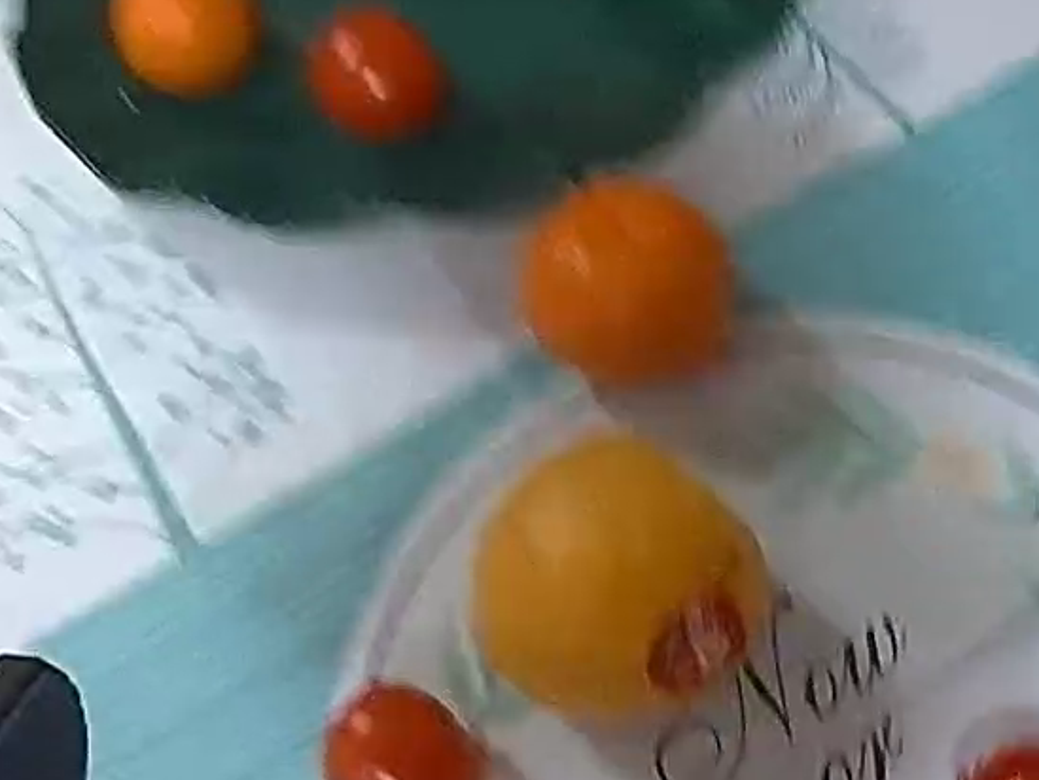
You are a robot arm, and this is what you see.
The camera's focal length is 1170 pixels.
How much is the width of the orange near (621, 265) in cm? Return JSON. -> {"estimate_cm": 4.5}
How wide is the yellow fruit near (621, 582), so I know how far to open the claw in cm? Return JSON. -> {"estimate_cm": 5.1}
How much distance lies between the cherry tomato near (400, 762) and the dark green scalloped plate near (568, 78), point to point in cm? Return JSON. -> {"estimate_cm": 17.9}
